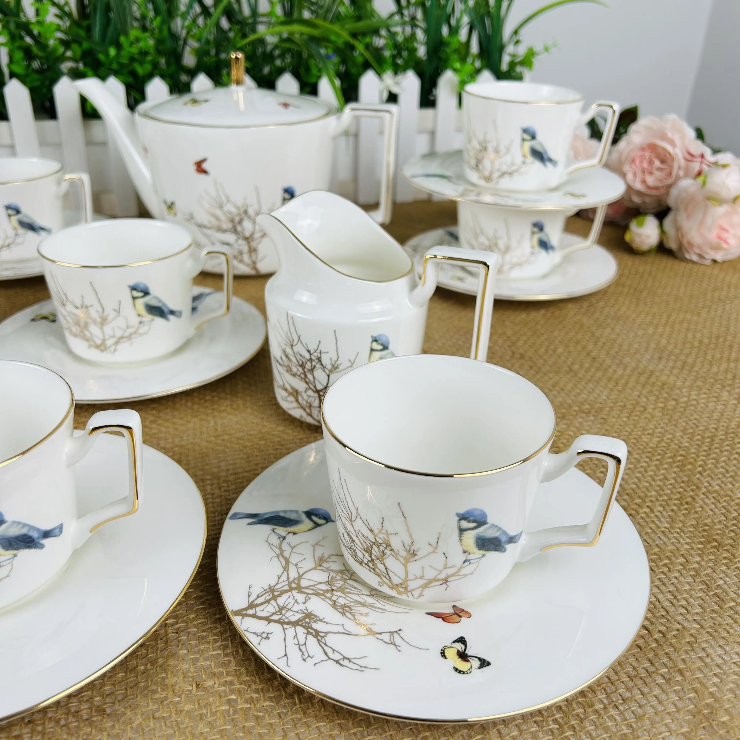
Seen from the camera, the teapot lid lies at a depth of 678 mm.
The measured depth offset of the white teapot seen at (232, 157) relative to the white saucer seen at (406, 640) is 253 mm.
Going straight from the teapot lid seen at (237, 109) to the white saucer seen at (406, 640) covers 379 mm.
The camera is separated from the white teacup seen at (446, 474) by 405 mm.
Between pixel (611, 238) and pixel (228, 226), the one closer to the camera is pixel (228, 226).
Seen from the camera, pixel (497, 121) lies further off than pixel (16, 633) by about 243 mm.
